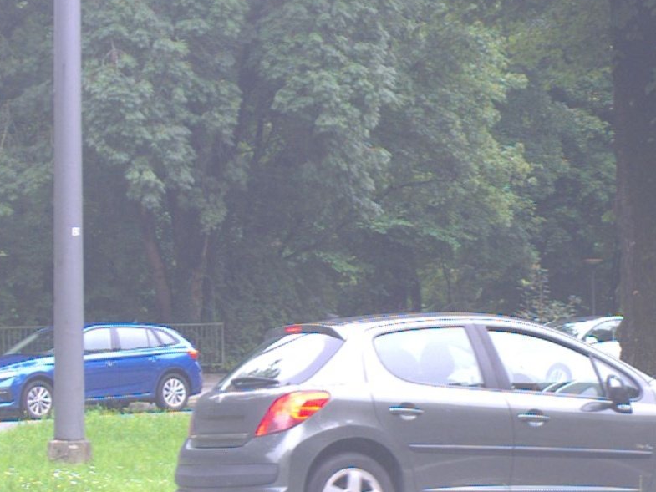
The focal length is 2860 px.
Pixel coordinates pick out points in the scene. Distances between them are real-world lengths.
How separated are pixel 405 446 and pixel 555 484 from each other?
3.56ft

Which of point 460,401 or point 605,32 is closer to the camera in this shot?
point 460,401

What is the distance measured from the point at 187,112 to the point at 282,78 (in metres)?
6.06

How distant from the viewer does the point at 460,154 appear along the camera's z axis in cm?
5866

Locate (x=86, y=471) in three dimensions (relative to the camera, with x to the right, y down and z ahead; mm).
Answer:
(-1874, 1739, 22123)

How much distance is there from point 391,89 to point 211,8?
11.6 ft

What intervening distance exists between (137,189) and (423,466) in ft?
131

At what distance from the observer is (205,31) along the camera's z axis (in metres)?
50.5

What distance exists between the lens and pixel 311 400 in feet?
56.5

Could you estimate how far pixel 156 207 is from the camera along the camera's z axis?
57191 millimetres

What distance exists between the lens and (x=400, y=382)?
18627mm

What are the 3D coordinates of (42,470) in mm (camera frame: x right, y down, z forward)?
(-2168, 1692, 21654)

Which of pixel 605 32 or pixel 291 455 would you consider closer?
pixel 291 455

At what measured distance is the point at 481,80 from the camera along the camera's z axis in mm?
59322

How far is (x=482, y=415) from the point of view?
17.6 metres

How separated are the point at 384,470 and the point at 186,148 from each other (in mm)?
32432

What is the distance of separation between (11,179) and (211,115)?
12.6 ft

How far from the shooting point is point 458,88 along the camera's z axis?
57873 millimetres

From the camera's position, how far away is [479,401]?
17675 millimetres

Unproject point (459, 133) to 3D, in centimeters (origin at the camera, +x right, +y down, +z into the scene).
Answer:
(260, -223, 5706)
